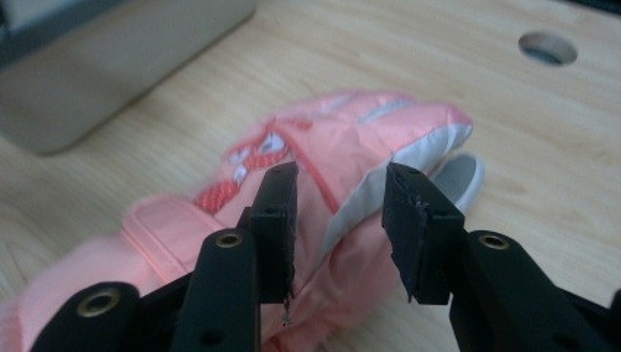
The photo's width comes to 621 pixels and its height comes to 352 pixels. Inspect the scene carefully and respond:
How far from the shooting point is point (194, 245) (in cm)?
9.3

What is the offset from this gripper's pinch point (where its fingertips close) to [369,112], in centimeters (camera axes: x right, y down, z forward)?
(1.7, -3.6, 2.5)

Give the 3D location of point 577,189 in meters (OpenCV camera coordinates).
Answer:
(0.182, 0.009, 0.214)

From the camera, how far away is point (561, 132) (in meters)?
0.24

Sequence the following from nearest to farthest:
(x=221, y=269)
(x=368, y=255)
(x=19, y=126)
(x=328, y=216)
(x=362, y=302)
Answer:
(x=221, y=269), (x=328, y=216), (x=368, y=255), (x=362, y=302), (x=19, y=126)

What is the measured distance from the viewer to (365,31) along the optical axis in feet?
1.01

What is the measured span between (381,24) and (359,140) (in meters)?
0.25

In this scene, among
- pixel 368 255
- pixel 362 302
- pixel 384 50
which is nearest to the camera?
pixel 368 255

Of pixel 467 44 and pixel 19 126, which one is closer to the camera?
pixel 19 126

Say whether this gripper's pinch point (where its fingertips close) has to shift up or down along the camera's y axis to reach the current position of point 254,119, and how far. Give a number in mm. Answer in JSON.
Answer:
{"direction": "up", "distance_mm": 54}

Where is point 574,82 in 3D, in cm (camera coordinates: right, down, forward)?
(22.4, -7.9, 26.6)

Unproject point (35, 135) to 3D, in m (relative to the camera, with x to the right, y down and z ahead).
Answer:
(-0.188, -0.028, 0.217)

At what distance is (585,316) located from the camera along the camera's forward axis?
0.199 feet

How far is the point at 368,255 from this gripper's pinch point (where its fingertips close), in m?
0.03

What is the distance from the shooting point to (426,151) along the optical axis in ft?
0.42

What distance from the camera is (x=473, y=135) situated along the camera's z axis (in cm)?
23.9

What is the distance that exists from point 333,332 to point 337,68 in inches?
8.37

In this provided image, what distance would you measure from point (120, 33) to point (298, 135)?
0.605 ft

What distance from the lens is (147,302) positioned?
63mm

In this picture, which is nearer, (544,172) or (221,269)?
(221,269)

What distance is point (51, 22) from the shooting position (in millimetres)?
183

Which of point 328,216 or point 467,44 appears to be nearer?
point 328,216

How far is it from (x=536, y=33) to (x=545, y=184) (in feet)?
0.58

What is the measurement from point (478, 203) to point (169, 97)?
252mm

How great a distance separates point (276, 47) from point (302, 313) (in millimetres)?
255

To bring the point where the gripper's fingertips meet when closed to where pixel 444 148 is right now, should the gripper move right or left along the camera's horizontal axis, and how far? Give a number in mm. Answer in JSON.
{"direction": "right", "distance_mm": 50}

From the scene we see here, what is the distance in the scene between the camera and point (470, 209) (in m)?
0.21
